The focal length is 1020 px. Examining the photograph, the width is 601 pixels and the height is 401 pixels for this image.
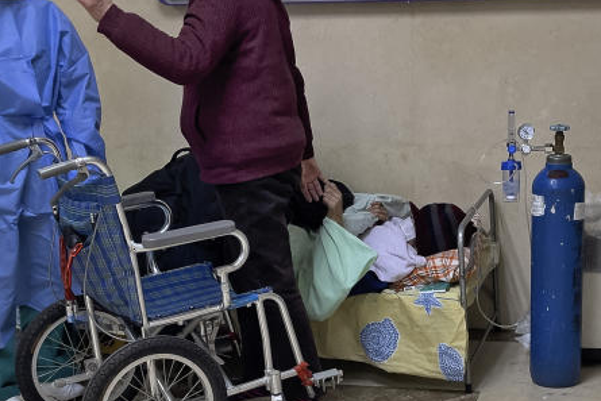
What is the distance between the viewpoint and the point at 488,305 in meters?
3.82

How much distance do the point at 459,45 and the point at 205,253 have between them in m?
1.20

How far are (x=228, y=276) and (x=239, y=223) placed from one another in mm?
154

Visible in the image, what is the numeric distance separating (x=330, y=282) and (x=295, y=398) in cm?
37

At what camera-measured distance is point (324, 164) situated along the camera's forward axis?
3846 mm

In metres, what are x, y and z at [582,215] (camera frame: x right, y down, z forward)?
(0.88, 0.05, 3.16)

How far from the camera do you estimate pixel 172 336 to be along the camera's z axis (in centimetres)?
262

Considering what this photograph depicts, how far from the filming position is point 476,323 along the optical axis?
376 cm

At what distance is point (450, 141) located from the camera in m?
3.72

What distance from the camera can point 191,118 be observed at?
2.95 meters

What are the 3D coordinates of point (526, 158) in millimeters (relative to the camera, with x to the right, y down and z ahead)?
(823, -153, 3693)

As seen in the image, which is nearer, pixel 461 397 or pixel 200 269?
pixel 200 269

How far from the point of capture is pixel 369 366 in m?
3.51

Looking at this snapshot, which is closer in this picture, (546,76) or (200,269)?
(200,269)

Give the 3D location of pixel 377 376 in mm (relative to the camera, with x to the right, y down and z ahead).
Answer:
(260, 590, 3429)

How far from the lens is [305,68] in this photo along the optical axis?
3.79m

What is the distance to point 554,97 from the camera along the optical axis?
3590 mm

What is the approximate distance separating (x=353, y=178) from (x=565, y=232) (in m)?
0.96

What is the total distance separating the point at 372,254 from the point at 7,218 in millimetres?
1082

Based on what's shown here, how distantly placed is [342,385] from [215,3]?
1346 mm

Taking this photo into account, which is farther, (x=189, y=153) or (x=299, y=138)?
(x=189, y=153)
